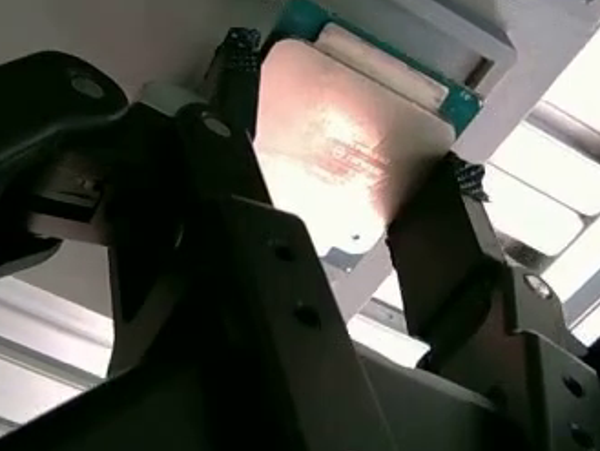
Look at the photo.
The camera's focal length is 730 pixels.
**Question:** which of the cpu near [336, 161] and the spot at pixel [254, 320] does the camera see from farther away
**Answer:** the cpu near [336, 161]

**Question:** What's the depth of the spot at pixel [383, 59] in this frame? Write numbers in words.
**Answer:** one hundred thirty-eight millimetres

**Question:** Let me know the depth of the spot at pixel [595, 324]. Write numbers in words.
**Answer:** two hundred twenty-nine millimetres

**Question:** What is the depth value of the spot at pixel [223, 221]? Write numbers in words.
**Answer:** eighty-nine millimetres

